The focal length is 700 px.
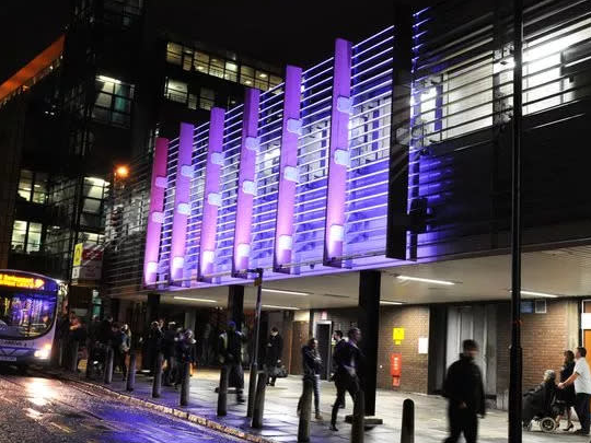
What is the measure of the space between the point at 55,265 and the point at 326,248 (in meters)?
39.2

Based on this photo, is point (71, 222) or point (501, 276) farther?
point (71, 222)

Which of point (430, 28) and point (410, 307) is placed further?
point (410, 307)

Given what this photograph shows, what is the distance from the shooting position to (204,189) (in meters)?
23.4

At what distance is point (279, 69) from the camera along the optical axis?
63800 mm

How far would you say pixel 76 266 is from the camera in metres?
32.0

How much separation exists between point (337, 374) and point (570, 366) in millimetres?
5563

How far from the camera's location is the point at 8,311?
2365 cm

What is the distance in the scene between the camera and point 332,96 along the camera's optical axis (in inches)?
655

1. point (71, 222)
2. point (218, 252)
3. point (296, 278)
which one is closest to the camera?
point (296, 278)

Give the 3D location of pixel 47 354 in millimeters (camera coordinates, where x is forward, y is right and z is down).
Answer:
(23826, -8164, 4406)

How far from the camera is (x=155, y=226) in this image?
26.6m

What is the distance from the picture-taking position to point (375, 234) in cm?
1509

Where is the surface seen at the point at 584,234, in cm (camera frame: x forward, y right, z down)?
(1075, 452, 21)

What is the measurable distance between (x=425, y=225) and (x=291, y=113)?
563 cm

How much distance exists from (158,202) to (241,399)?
1065 cm

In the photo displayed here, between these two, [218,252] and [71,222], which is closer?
[218,252]

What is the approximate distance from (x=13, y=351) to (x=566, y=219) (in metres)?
18.5

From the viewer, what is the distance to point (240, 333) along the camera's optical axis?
1927 centimetres

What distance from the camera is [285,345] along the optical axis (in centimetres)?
3246

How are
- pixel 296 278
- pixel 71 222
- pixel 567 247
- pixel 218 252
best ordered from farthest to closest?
pixel 71 222 → pixel 218 252 → pixel 296 278 → pixel 567 247

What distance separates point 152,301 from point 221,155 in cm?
772

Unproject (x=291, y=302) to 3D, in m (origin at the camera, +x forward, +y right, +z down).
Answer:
(28.09, -0.14, 3.22)
